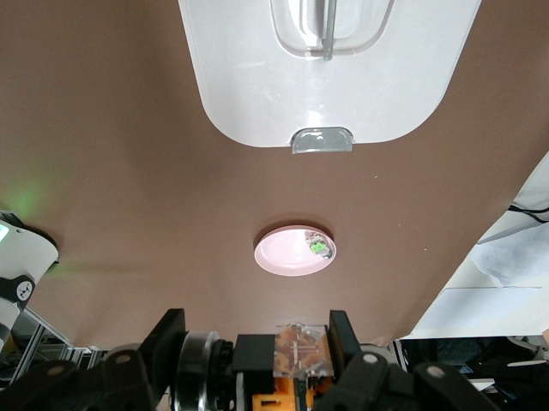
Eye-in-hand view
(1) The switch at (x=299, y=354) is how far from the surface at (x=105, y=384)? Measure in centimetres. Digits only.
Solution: 6.7
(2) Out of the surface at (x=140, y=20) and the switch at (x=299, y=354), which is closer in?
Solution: switch at (x=299, y=354)
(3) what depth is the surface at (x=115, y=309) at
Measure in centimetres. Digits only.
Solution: 97.2
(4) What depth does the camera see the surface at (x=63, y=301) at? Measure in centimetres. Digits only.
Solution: 92.4
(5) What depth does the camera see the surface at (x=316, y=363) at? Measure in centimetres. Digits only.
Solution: 12.5
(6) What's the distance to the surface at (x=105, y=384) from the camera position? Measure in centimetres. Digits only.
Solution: 10.0
